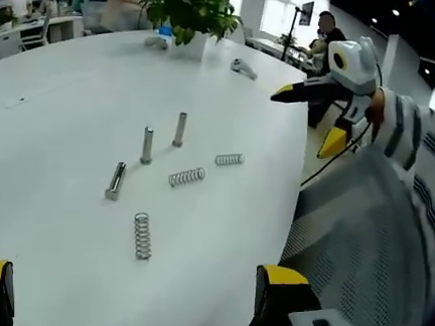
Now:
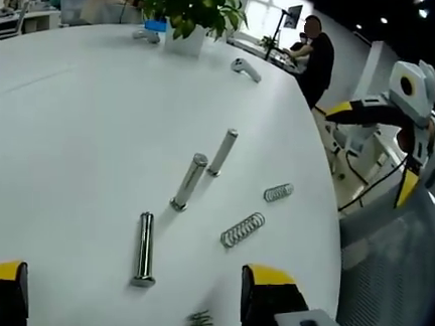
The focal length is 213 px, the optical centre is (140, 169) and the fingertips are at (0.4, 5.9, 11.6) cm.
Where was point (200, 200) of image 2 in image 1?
[162, 160]
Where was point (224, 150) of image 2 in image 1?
[181, 126]
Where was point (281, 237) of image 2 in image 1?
[222, 190]
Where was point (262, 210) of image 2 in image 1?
[206, 168]
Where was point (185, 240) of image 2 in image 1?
[145, 180]
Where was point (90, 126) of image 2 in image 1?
[101, 117]
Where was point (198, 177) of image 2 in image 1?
[151, 140]
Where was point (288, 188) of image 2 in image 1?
[241, 158]
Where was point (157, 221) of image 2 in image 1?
[128, 169]
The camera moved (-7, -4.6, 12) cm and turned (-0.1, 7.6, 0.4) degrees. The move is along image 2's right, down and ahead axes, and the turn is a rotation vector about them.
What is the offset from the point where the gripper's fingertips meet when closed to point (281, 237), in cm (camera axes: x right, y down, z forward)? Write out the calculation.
In image 1: (222, 190)
Lens distortion: too large to triangulate
Depth by eye ≈ 18.3 cm
Right of the camera ≈ 15.1 cm
Down from the camera ≈ 7.3 cm
From the fingertips = (right, down, depth) - fingertips = (15.1, 7.3, 18.3) - (0.4, 5.9, 11.6) = (14.7, 1.4, 6.7) cm
Would the fingertips close on that exact spot? no
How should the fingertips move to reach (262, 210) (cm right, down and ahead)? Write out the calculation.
In image 1: (206, 168)
Lens distortion: too large to triangulate
Depth by eye ≈ 20.7 cm
Right of the camera ≈ 13.6 cm
Down from the camera ≈ 4.6 cm
From the fingertips = (right, down, depth) - fingertips = (13.6, 4.6, 20.7) - (0.4, 5.9, 11.6) = (13.2, -1.3, 9.1) cm
Would the fingertips close on that exact spot? no
